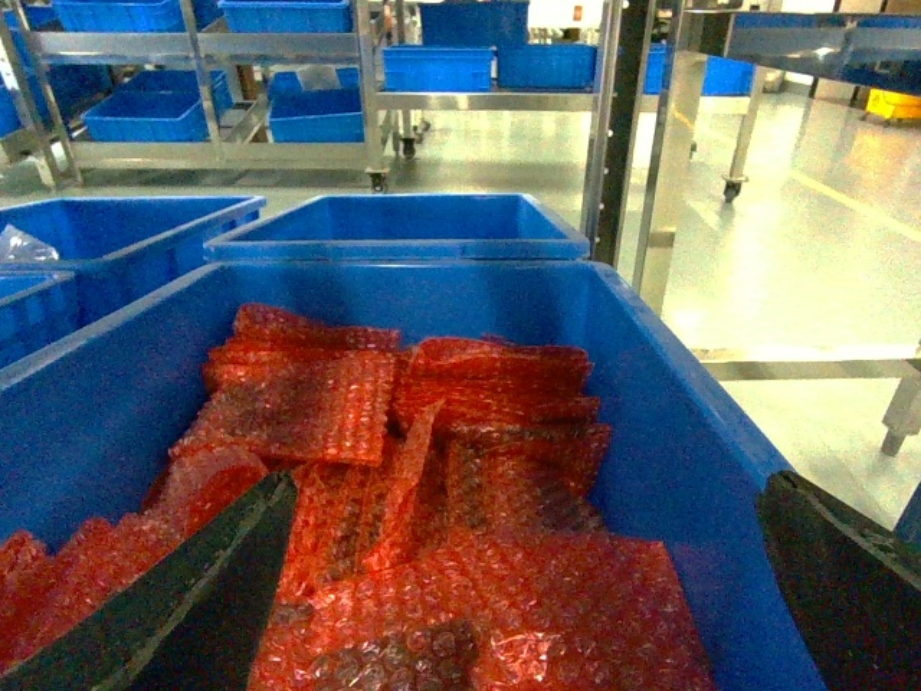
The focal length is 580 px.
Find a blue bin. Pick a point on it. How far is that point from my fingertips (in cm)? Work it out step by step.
Where the fingertips would meet: pixel (521, 489), depth ≈ 10.1 cm
Blue bin: pixel (363, 226), depth ≈ 94.9 cm
Ahead = object depth - fingertip depth = 94.9 - 10.1 = 84.8 cm
Right of the fingertips ≈ -18.5 cm
Down from the fingertips ≈ -24.0 cm
Straight-line distance = sqrt(ahead^2 + right^2 + down^2) = sqrt(84.8^2 + (-18.5)^2 + (-24.0)^2) = 90.1 cm
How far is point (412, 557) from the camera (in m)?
0.276
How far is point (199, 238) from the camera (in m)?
0.710
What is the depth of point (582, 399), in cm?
43.8
